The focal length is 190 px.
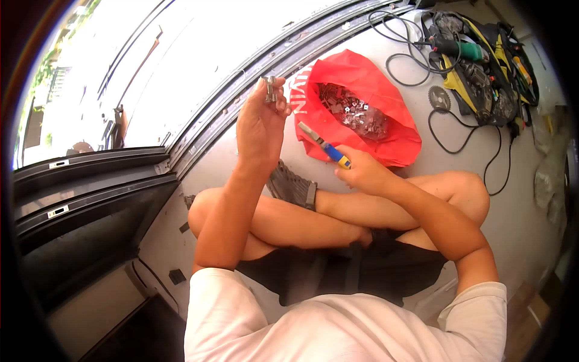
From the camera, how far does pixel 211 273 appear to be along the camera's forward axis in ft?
0.894

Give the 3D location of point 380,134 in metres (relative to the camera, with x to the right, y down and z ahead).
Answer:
(0.239, -0.146, 0.477)

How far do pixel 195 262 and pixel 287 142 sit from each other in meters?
0.409

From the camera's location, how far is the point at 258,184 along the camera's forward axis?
28.9 centimetres

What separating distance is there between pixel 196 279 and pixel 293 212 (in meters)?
0.260

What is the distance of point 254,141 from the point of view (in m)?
0.245

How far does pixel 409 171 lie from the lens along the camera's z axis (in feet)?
1.602

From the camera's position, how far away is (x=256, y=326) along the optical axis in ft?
0.741

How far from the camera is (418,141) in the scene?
1.364 ft

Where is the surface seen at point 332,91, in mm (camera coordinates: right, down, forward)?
(108, -281, 496)

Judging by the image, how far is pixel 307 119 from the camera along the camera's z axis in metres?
0.447

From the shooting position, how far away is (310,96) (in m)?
0.421

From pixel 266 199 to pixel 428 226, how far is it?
35.2 cm

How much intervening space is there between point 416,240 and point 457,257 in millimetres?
130

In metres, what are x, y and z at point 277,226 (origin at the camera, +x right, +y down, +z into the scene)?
(-0.039, 0.087, 0.391)

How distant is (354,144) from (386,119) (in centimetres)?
18.0

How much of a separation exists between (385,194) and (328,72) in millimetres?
315

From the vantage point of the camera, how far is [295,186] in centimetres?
48.3

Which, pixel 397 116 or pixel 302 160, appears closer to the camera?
pixel 397 116
